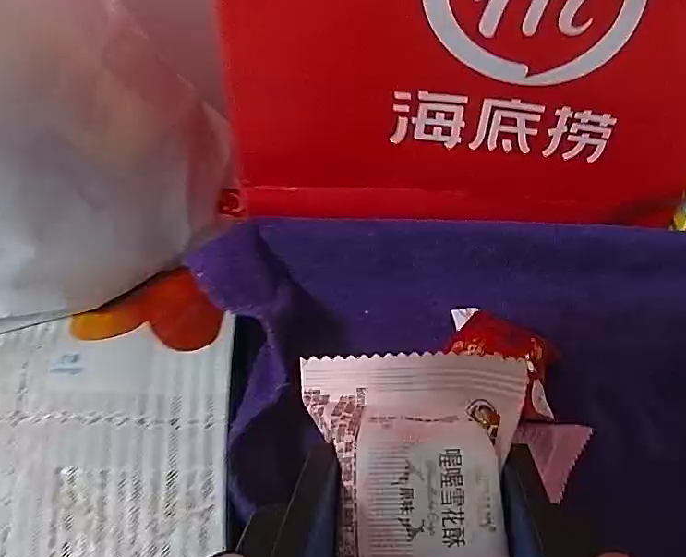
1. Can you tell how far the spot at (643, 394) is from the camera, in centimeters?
24.1
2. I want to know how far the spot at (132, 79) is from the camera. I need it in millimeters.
219
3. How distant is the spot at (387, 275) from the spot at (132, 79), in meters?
0.147
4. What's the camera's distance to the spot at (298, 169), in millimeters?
246
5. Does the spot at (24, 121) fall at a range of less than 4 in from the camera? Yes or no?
no
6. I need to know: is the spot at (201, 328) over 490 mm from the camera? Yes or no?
no
